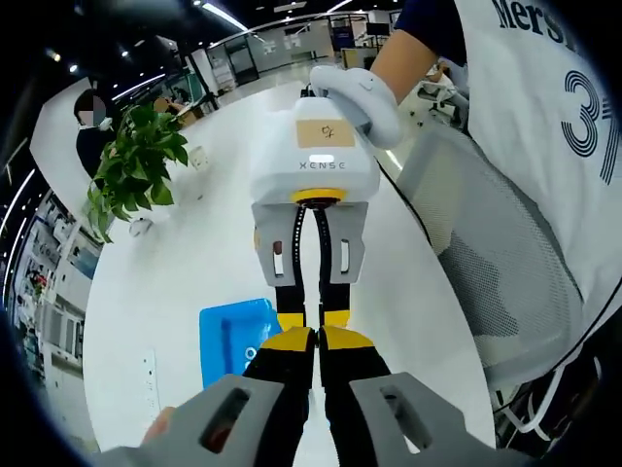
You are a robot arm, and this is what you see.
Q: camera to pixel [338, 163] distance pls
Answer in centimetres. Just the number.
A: 8.1
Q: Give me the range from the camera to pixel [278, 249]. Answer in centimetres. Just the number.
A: 14.7
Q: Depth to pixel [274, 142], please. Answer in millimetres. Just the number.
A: 80
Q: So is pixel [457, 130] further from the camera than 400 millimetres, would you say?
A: No
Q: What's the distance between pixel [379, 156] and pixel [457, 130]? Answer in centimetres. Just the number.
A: 156.4
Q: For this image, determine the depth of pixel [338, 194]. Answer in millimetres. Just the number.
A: 92
